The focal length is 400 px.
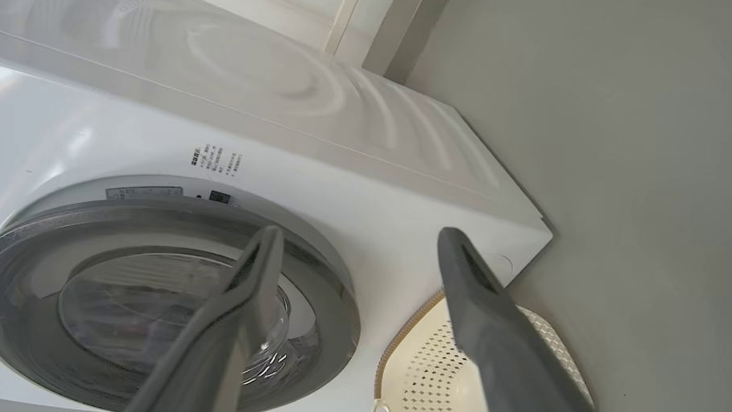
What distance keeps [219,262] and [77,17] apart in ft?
1.05

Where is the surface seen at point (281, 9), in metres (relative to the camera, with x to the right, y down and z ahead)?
(-0.256, -0.592, 1.130)

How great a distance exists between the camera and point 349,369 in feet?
2.28

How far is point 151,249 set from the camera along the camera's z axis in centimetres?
42.9

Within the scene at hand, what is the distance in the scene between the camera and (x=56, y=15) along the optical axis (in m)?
0.39

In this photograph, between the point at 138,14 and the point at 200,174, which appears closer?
the point at 200,174

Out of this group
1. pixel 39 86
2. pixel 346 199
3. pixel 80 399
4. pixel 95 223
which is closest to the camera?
pixel 39 86

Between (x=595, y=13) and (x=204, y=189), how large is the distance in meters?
0.64

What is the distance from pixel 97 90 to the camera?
0.33 m

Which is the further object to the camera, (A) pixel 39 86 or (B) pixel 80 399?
(B) pixel 80 399

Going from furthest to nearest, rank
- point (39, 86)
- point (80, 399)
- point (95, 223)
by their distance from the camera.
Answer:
point (80, 399) → point (95, 223) → point (39, 86)

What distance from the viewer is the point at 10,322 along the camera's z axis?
17.76 inches

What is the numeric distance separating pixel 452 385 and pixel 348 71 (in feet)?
1.90

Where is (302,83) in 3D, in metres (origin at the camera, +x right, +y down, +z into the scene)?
(-0.094, -0.180, 0.566)

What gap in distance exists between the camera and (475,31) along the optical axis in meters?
0.89

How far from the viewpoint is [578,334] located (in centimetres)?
53.3

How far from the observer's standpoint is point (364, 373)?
714 mm

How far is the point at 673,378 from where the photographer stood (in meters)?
0.43

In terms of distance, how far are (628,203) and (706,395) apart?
0.22 metres

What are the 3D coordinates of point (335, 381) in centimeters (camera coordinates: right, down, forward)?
(-5.4, 30.8, 71.3)

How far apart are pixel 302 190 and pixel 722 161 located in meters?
0.45

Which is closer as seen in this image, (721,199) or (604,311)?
(721,199)

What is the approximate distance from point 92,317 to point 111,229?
222 millimetres
